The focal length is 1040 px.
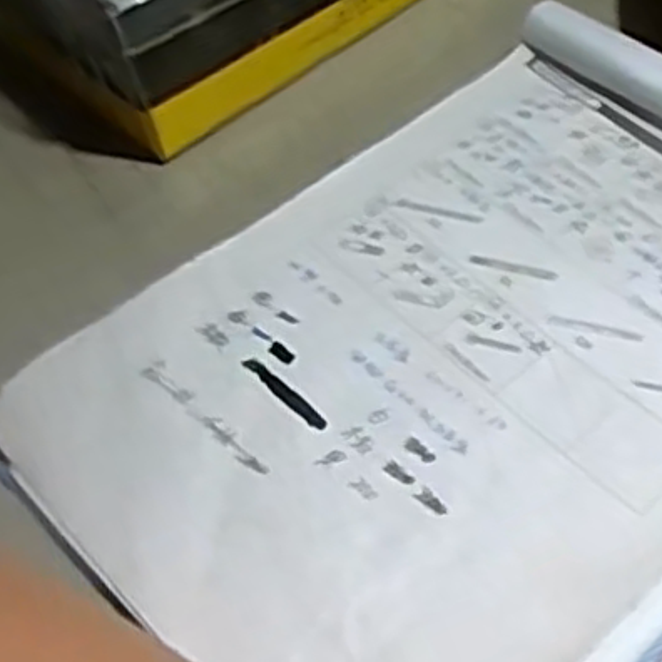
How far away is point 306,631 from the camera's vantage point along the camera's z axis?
0.321 metres

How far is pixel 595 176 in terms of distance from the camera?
16.23 inches

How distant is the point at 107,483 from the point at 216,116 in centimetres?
17.5

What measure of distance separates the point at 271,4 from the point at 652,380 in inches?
8.83

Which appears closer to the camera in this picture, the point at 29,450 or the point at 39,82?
the point at 29,450

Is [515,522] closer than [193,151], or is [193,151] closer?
[515,522]

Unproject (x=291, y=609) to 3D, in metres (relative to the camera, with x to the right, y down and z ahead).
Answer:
(-0.011, 0.085, 0.325)

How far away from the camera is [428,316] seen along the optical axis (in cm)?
38.4

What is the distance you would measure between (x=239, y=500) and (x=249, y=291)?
85mm

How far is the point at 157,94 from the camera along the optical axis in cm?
43.9

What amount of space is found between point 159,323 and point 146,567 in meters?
0.095

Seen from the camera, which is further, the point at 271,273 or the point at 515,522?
the point at 271,273

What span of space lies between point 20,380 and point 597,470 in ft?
0.670

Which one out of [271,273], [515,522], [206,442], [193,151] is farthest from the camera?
[193,151]

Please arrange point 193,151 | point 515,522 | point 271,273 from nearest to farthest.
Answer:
point 515,522, point 271,273, point 193,151

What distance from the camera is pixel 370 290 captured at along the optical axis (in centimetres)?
39.6

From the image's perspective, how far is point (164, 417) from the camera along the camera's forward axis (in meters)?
0.371

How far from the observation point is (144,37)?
1.363 ft

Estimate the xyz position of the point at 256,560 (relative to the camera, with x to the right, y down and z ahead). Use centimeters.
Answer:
(-2.2, 7.2, 33.6)

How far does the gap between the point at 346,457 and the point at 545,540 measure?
2.86 inches

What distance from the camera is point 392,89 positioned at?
476 millimetres

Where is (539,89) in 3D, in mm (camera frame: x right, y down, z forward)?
(90, -105, 445)

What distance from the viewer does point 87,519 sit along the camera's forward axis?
0.353m
